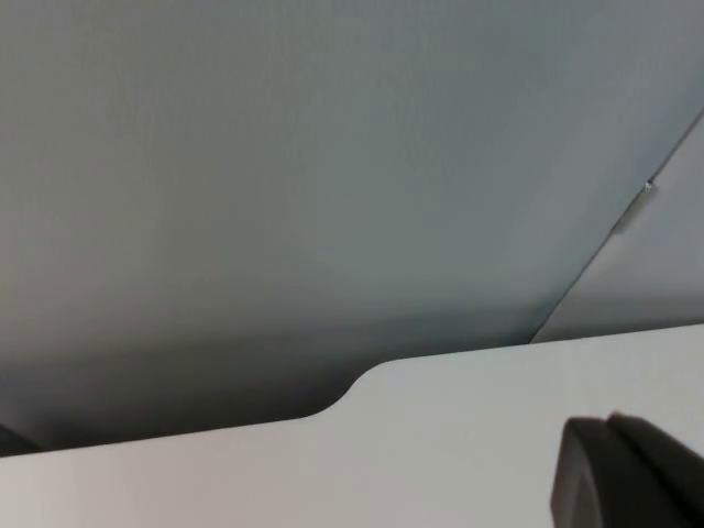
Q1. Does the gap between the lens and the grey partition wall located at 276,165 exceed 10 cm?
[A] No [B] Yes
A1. B

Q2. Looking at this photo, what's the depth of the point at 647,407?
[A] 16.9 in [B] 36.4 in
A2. A

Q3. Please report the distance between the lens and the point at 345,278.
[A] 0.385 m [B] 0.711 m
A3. A

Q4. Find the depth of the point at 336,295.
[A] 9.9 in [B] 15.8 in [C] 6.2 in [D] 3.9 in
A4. B

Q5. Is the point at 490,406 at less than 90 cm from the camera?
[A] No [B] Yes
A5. B

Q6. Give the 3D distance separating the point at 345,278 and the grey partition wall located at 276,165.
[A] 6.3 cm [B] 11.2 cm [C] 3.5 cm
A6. B

